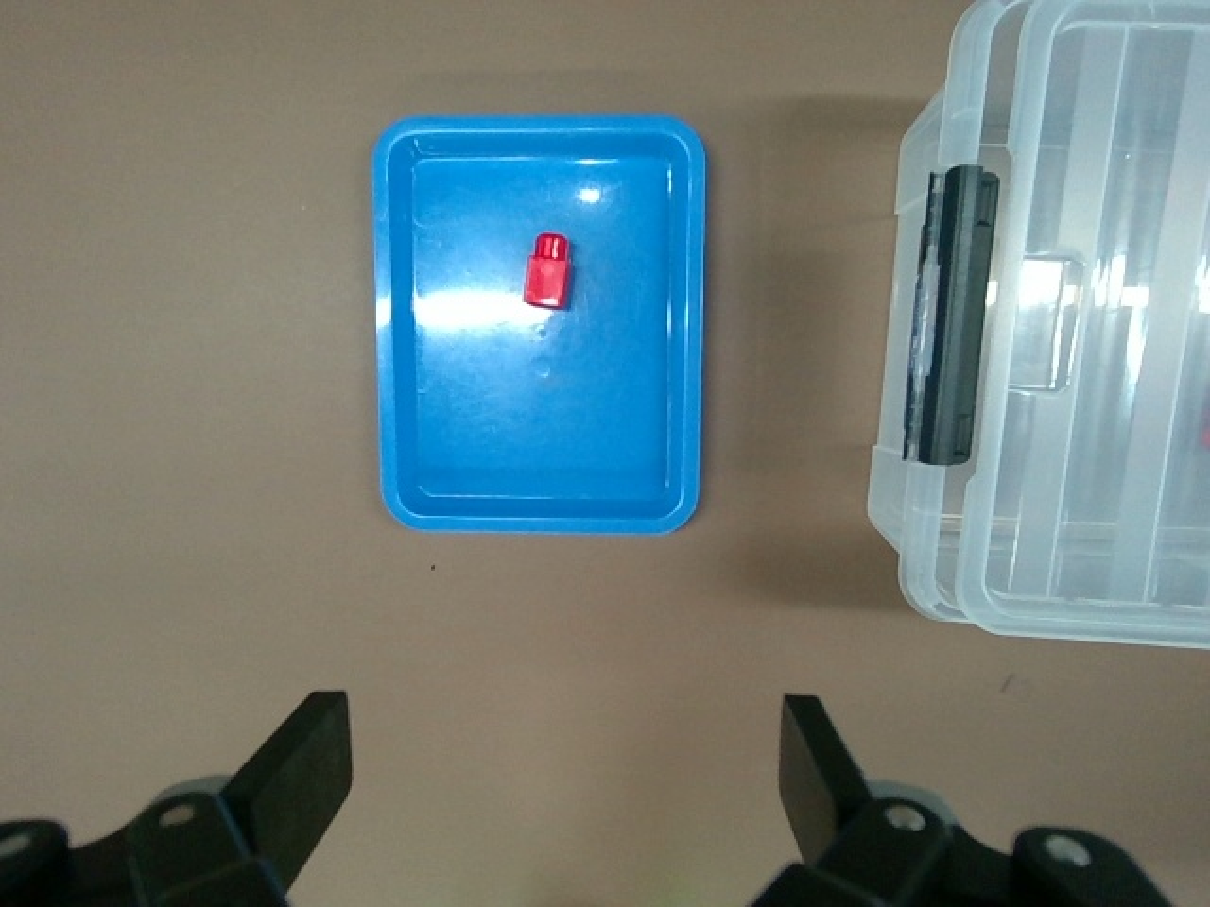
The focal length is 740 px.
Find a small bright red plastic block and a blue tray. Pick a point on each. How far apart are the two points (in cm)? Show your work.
Small bright red plastic block: pixel (549, 269), depth ≈ 58.4 cm
Blue tray: pixel (532, 420), depth ≈ 63.0 cm
Offset in the image plane ≈ 12.0 cm
Depth offset = 63.0 - 58.4 = 4.6 cm
Total distance = √(offset in the image plane² + depth offset²) = √(12.0² + 4.6²) = 12.9 cm
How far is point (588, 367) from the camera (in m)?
0.622
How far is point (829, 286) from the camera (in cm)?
60.8
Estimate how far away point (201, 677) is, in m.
0.670
